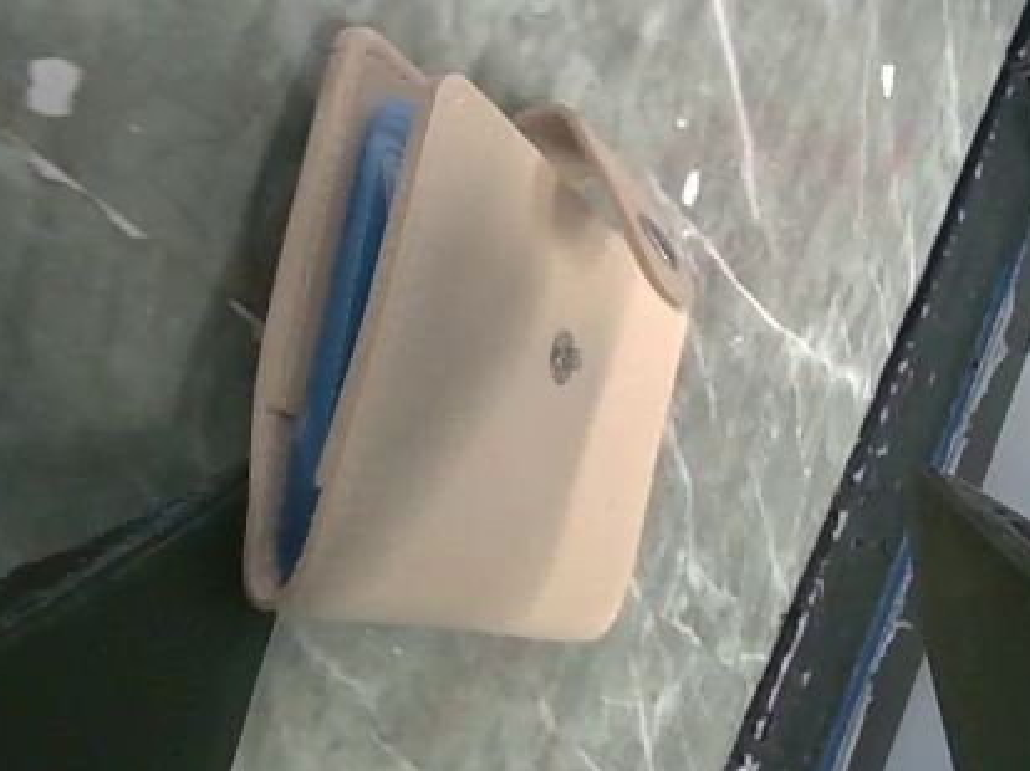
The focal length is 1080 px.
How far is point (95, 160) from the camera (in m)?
0.14
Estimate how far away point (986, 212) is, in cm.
41.0
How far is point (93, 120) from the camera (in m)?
0.14
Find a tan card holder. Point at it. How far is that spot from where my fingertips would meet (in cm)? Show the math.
Where the fingertips would meet: at (597, 491), depth ~ 14.9 cm
Tan card holder: at (516, 356), depth ~ 16.7 cm
Forward = object depth - fingertip depth = 16.7 - 14.9 = 1.8 cm
Right of the fingertips ~ -1.3 cm
Down from the fingertips ~ -1.9 cm
Distance = sqrt(forward**2 + right**2 + down**2) = sqrt(1.8**2 + (-1.3)**2 + (-1.9)**2) = 2.9 cm
